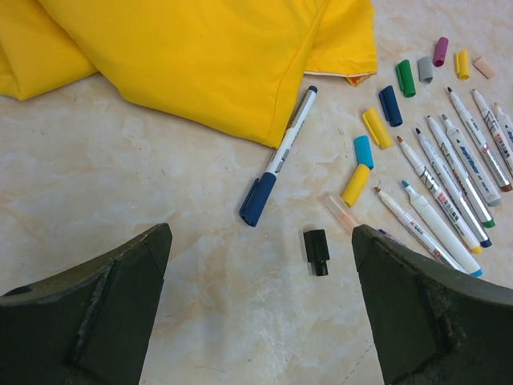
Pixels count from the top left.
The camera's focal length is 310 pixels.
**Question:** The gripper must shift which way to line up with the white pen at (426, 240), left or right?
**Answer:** Right

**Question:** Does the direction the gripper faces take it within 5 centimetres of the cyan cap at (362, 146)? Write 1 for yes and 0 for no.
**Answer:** 0

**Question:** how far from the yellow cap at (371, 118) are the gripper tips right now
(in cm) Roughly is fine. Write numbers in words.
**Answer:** Twenty centimetres

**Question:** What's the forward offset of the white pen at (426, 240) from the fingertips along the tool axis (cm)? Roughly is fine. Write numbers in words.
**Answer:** Six centimetres

